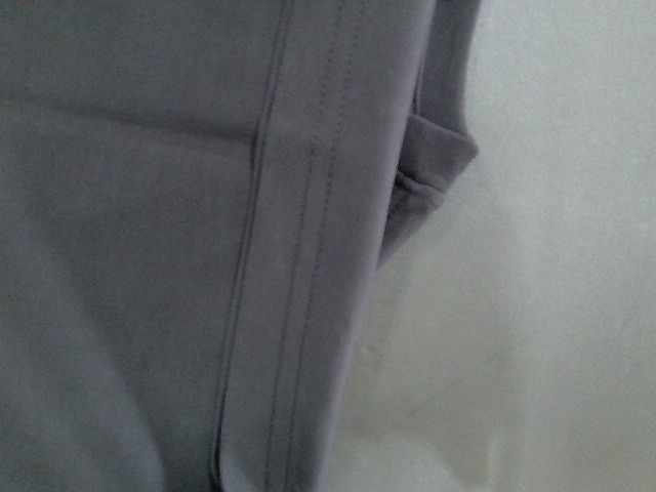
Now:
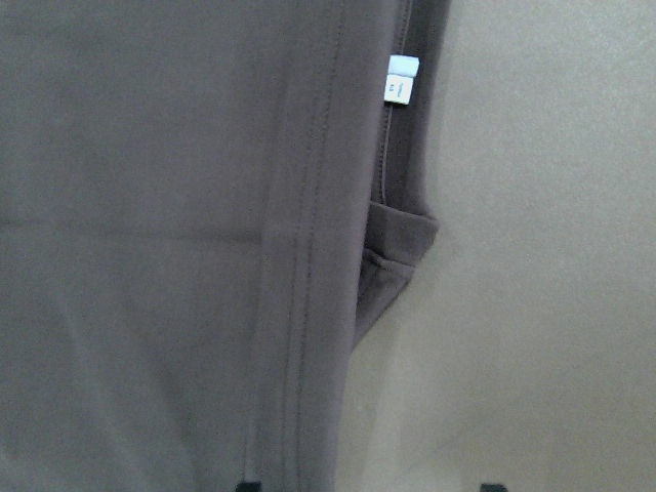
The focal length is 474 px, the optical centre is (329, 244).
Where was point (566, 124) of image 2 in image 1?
[604, 62]
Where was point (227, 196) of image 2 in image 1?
[210, 69]
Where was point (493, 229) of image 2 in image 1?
[524, 162]
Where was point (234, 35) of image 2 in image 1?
out of view
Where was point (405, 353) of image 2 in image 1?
[421, 289]
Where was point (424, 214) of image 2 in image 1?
[465, 134]
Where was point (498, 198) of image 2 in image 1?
[533, 129]
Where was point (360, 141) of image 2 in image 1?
[408, 31]
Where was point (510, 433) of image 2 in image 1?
[514, 371]
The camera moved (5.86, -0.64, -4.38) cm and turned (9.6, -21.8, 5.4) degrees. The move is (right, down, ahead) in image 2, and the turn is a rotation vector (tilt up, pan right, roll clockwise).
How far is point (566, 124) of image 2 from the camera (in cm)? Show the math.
In image 1: (604, 62)
Lens distortion: small
Corrected for the turn = (604, 62) rotated by (-9.6, 21.8, -5.4) degrees = (874, 58)
Parallax in x = 874 - 566 = 308 px
Pixels from centre = 874 - 329 = 545 px
Depth = (focal length × move right - pixels from centre × move ahead) / parallax = (474 × 5.86 - 545 × (-4.38)) / 308 = (2777.64 - (-2387.1)) / 308 = 5164.74 / 308 = 16.8 cm
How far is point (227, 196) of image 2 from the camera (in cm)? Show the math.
In image 1: (210, 69)
Lens distortion: small
Corrected for the turn = (210, 69) rotated by (-9.6, 21.8, -5.4) degrees = (383, 161)
Parallax in x = 383 - 227 = 156 px
Pixels from centre = 383 - 329 = 54 px
Depth = (focal length × move right - pixels from centre × move ahead) / parallax = (474 × 5.86 - 54 × (-4.38)) / 156 = (2777.64 - (-236.52)) / 156 = 3014.16 / 156 = 19.3 cm
